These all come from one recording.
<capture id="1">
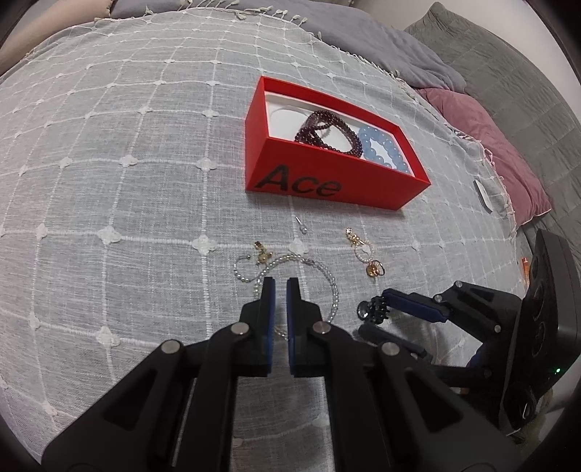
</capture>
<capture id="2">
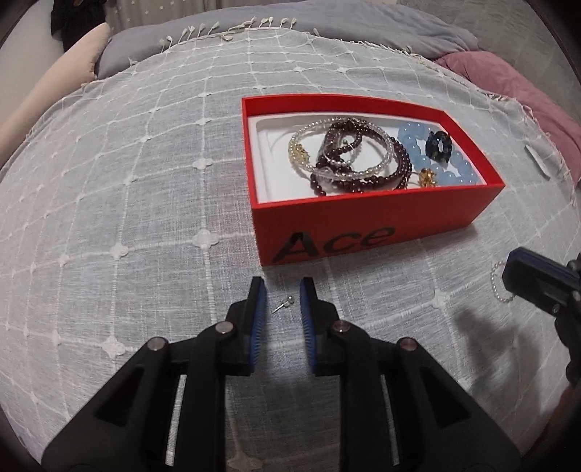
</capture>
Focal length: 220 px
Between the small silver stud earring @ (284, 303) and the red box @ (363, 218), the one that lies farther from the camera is the small silver stud earring.
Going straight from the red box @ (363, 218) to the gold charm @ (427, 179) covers 0.061 m.
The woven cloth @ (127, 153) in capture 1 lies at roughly 0.153 m from the camera.
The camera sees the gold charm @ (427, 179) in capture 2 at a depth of 0.115 m.
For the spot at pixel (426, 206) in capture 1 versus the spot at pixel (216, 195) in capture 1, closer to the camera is the spot at pixel (216, 195) in capture 1.
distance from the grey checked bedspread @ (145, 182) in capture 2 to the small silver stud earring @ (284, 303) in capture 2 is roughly 0.150 m
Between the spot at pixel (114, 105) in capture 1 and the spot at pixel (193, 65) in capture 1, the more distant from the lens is the spot at pixel (193, 65) in capture 1.
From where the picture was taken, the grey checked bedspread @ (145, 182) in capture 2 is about 0.163 m away.
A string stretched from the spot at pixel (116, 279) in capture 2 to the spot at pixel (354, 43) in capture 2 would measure 0.693 m.
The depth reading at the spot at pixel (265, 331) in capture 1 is 0.079 m.
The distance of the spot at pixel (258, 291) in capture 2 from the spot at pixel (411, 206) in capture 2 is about 0.086 m.
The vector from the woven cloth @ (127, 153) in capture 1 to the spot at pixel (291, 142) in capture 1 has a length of 0.142 m.
